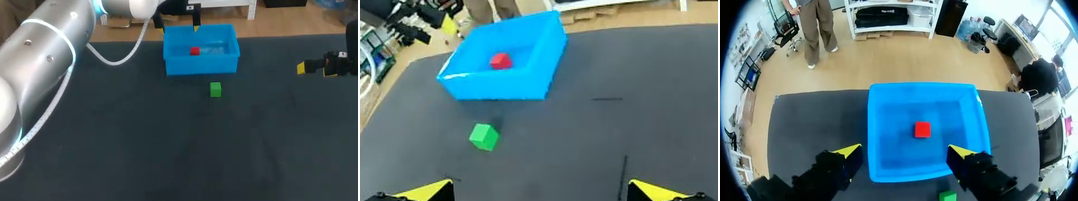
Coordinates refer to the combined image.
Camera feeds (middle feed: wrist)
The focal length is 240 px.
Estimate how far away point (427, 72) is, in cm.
65.3
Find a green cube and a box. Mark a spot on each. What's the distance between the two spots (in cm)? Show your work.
Green cube: at (482, 136), depth ≈ 35.2 cm
Box: at (534, 77), depth ≈ 36.2 cm
Gap in the image plane ≈ 12.0 cm
Depth gap = 36.2 - 35.2 = 1.0 cm
Total distance = √(gap in the image plane² + depth gap²) = √(12.0² + 1.0²) = 12.0 cm
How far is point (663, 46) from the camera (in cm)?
36.9
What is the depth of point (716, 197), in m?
0.196
